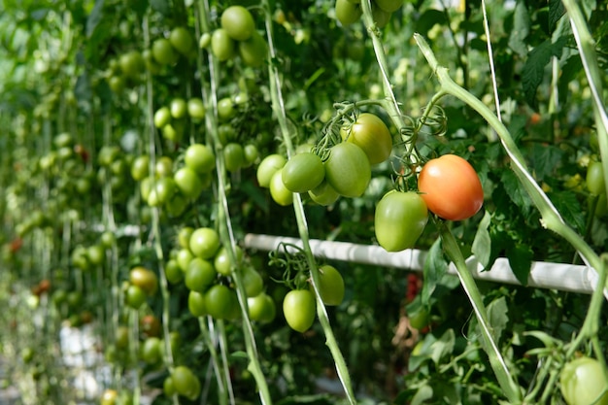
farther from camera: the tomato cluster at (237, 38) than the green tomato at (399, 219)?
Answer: Yes.
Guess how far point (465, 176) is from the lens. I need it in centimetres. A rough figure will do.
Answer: 88 cm.
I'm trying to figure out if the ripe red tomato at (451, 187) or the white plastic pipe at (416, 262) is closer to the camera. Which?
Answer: The ripe red tomato.
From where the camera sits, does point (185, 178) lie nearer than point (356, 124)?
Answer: No.
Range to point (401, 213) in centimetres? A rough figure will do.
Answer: 89 cm.
